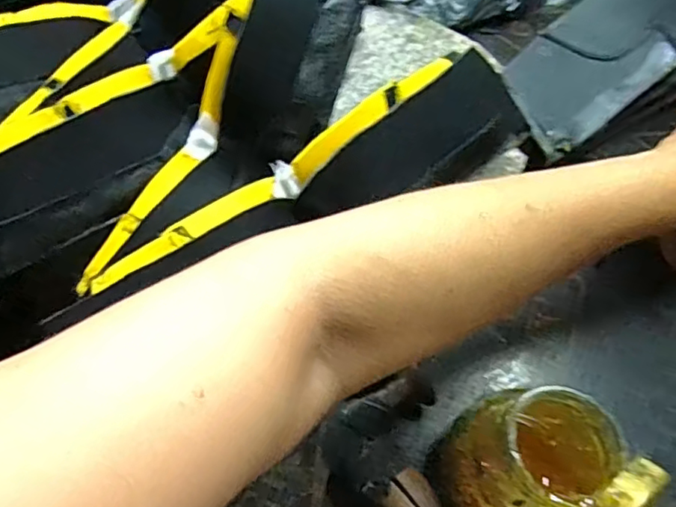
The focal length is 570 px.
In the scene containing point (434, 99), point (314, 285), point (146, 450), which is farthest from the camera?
point (434, 99)

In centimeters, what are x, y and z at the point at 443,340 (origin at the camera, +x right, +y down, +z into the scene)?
(4.5, 3.8, 26.2)

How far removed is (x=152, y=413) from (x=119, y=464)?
0.056 ft

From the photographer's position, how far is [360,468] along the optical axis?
1.000ft

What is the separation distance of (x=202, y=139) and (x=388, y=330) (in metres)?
0.200

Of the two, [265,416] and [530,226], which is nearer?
[265,416]

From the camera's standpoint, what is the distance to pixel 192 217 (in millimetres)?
323

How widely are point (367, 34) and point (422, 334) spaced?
0.969 ft

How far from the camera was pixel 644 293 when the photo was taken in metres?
0.396

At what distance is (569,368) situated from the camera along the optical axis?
0.369m

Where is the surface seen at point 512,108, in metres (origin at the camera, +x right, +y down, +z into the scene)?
(0.112, -0.095, 0.388)

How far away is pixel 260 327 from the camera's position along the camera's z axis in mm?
196

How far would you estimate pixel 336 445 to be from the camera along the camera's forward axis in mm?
311

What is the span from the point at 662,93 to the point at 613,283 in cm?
15.8

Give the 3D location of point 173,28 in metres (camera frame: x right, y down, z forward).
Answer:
(-0.119, -0.161, 0.397)

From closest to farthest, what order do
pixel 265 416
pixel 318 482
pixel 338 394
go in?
pixel 265 416
pixel 338 394
pixel 318 482

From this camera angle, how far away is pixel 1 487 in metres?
0.124

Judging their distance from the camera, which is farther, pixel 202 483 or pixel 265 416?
pixel 265 416

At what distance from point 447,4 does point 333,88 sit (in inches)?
7.06

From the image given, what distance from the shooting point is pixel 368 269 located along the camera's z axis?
223 mm

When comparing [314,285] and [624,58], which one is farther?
[624,58]

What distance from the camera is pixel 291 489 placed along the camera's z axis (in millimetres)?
321

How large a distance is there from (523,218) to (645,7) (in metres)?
0.279
